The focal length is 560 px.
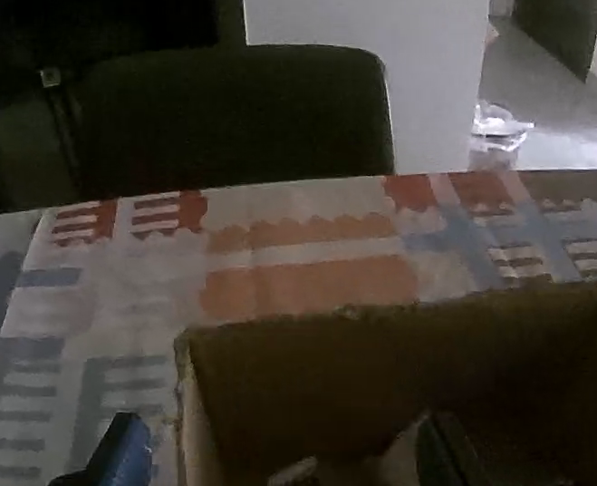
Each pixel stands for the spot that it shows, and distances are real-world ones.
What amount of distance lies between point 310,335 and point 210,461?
0.086m

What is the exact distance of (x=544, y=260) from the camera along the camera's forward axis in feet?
1.636

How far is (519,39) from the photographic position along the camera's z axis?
3046mm

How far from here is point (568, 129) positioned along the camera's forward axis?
7.212 feet

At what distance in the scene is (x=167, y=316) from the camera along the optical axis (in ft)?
1.504

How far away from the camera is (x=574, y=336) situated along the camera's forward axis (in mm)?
285

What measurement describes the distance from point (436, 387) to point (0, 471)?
1.026ft

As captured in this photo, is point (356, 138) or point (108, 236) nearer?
point (108, 236)

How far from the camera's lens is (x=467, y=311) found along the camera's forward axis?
258 millimetres

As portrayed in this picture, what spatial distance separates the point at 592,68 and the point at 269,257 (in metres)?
2.651

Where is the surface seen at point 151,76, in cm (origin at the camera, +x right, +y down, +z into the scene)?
(-17.2, -19.9, 62.4)

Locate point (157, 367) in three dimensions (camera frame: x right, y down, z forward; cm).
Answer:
(-11.1, 9.7, 41.8)

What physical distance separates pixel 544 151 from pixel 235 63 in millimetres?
1792

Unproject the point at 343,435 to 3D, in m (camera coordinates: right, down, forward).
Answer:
(0.027, 0.114, 0.316)

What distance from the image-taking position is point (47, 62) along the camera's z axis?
4.299 feet

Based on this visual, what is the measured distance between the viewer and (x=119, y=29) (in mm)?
1278

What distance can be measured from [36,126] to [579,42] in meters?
2.674

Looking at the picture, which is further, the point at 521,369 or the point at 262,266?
the point at 262,266

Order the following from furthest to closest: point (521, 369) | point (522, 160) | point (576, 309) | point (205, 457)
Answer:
point (522, 160), point (521, 369), point (576, 309), point (205, 457)

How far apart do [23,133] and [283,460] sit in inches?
56.06

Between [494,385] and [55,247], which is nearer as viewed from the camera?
[494,385]

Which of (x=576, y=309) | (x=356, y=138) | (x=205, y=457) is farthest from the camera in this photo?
(x=356, y=138)

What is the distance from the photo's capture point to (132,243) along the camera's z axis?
1.749 ft
